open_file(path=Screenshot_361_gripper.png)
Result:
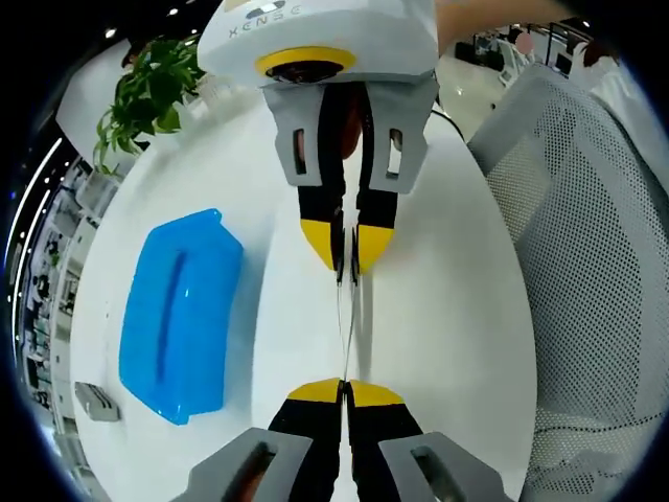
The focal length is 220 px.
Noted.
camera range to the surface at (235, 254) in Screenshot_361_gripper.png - 180 millimeters
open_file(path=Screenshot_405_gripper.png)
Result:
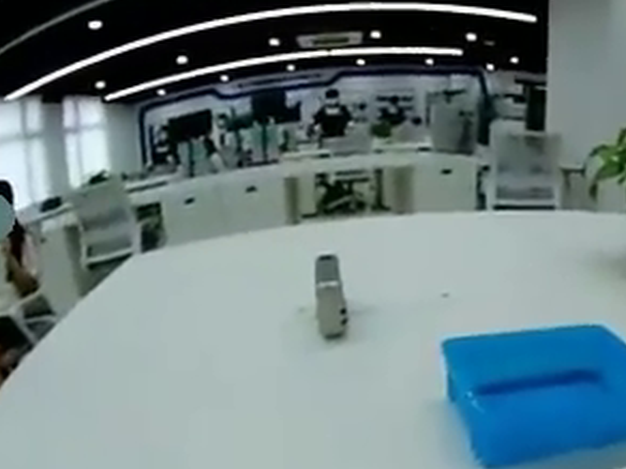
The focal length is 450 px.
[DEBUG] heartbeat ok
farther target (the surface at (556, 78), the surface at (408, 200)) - The surface at (556, 78)
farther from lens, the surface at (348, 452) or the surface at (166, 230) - The surface at (166, 230)
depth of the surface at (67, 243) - 2826 millimeters
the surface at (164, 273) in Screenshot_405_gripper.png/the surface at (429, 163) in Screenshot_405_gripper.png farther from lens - The surface at (429, 163) in Screenshot_405_gripper.png
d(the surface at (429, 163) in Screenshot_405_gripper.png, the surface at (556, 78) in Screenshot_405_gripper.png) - 1721 millimeters
